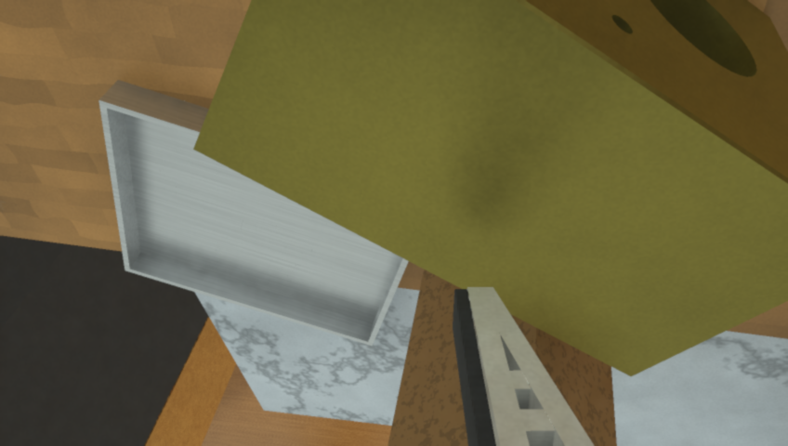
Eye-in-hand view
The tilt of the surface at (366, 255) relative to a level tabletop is 0°.
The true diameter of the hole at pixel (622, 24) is 0.4 centimetres.
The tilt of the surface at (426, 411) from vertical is 0°.
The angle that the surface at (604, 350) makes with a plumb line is 90°.
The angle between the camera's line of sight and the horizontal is 43°.
